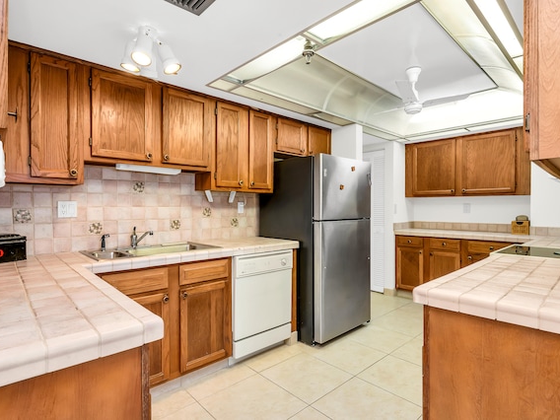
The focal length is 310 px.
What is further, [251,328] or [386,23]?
[251,328]

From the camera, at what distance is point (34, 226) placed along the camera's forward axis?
1959 millimetres

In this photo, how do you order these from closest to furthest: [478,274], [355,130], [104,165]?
[478,274] → [104,165] → [355,130]

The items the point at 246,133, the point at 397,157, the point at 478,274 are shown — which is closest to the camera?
the point at 478,274

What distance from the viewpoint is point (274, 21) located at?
61.4 inches

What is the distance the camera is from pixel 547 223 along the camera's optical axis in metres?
3.21

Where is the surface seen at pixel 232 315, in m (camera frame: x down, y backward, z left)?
(0.80, -2.33, 0.36)

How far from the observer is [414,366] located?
93.3 inches

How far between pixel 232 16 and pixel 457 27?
4.29 ft

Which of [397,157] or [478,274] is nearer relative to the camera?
[478,274]

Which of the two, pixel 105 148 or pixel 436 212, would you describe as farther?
pixel 436 212

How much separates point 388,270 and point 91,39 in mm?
4021

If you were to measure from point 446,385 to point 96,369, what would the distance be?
3.83 feet

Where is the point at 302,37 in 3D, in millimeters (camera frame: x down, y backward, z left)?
(-1016, -1833, -129)

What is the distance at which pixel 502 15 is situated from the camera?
1628mm

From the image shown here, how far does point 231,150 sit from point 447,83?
6.36 ft

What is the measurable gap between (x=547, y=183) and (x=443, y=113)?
128 centimetres

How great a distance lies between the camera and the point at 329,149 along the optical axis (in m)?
3.58

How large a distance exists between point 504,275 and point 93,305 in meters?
1.66

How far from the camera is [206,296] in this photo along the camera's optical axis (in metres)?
2.20

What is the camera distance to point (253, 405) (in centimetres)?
188

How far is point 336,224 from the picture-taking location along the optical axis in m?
2.80

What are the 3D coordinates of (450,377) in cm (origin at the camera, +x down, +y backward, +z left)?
(61, -115, -62)
